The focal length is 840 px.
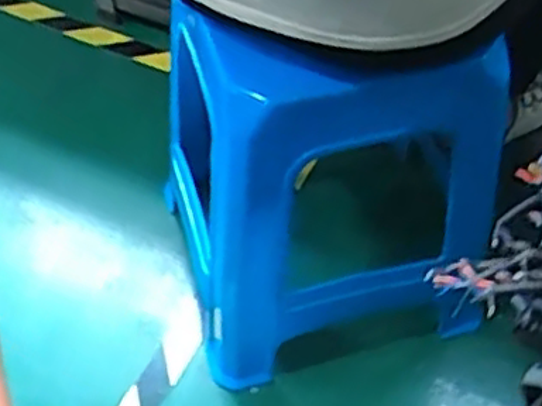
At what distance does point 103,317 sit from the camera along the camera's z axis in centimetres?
127.7

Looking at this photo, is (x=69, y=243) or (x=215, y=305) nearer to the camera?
(x=215, y=305)

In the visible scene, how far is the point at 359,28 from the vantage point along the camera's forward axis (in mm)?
748

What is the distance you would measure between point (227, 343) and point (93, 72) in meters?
0.642

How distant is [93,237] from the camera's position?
4.479 ft

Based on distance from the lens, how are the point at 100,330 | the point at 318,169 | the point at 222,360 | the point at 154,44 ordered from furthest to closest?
the point at 154,44 → the point at 318,169 → the point at 100,330 → the point at 222,360

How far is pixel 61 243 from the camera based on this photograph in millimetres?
1370

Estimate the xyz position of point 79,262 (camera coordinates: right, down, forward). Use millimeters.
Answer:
(-309, 97, 1343)

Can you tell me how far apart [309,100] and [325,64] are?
0.039m

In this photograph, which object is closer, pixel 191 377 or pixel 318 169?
pixel 191 377

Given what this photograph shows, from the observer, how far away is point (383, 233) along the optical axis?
138.3 centimetres

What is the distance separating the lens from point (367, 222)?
4.554 feet

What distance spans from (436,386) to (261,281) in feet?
0.920

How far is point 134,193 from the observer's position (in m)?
1.391

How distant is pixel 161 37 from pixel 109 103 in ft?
0.520

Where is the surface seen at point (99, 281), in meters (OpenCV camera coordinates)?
(-0.270, 0.123, 1.309)

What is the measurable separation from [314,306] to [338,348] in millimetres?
135

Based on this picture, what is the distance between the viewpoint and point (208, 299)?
118.8 centimetres

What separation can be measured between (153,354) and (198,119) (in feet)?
1.210

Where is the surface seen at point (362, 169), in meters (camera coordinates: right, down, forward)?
(0.148, -0.054, 1.364)

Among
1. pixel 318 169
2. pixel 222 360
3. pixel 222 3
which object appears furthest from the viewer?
pixel 318 169

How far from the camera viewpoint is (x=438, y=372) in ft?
3.707

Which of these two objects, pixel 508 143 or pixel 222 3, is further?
pixel 508 143
